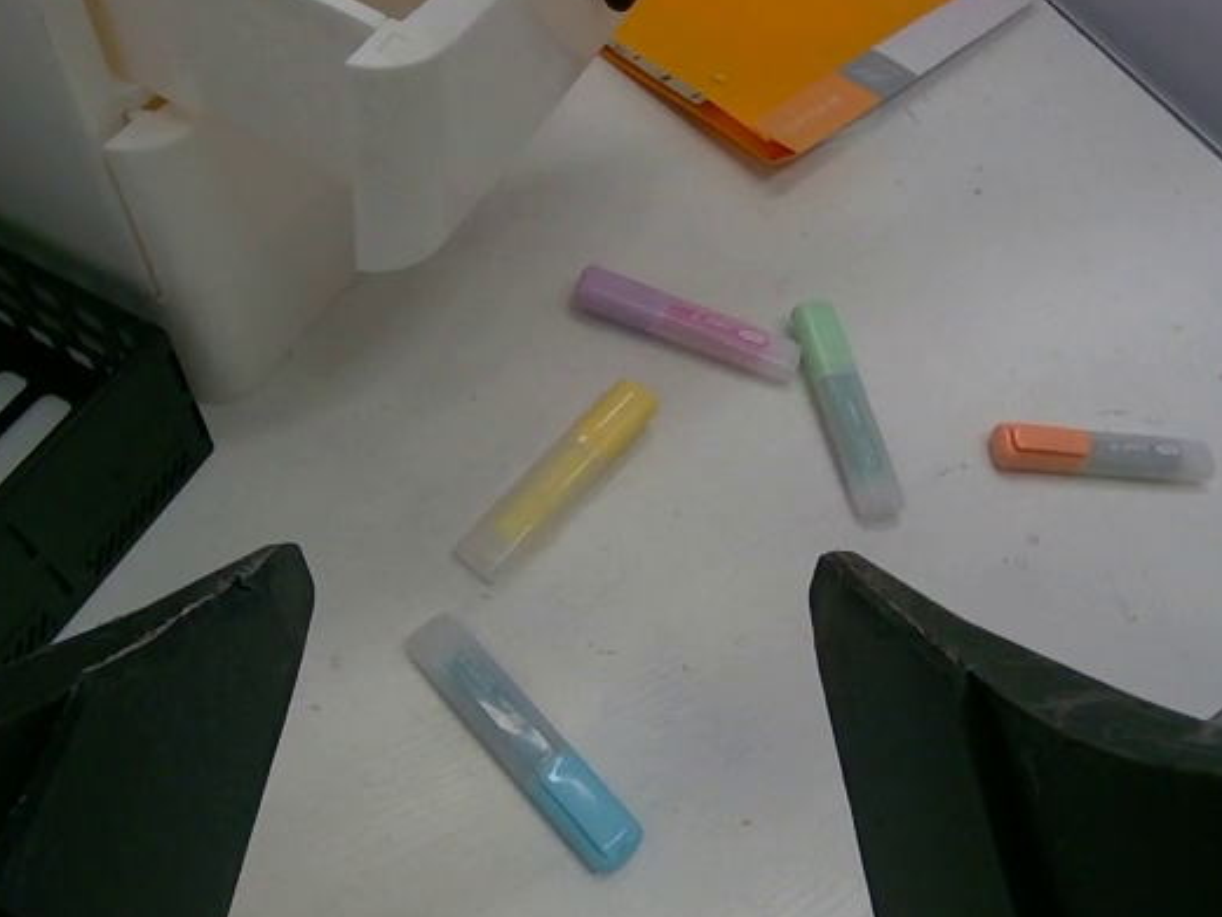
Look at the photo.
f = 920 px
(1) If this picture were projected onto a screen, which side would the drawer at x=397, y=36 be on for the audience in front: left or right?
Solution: Left.
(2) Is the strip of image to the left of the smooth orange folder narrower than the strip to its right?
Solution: No.
